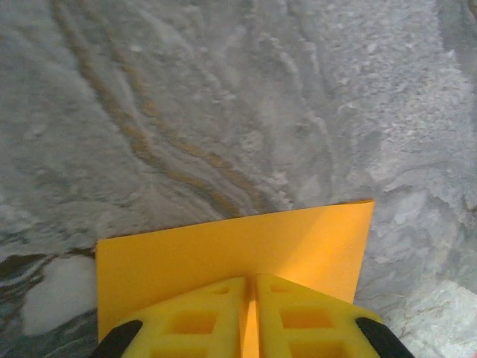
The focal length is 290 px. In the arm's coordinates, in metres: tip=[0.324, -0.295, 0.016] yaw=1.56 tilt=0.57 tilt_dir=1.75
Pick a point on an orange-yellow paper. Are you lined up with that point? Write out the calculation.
Orange-yellow paper: pixel (311, 246)
Where the gripper would land: (246, 289)
Error right in the picture ≈ 0.026 m
Error up in the picture ≈ 0.008 m
Picture right, in the arm's axes = (cos(yaw), sin(yaw)) = (cos(1.56), sin(1.56)) = (0.011, 1.000)
Picture up, in the arm's axes = (-sin(yaw), cos(yaw)) = (-1.000, 0.011)
Move = error right · picture right + error up · picture up = 0.026 · (0.011, 1.000) + 0.008 · (-1.000, 0.011) = (-0.008, 0.026) m
Target = tip + move = (0.324, -0.295) + (-0.008, 0.026) = (0.316, -0.269) m
Distance to move = √((-0.008)² + 0.026²) = 0.027 m
Lined up (within 0.02 m)? 0.027 ≥ 0.02, so no
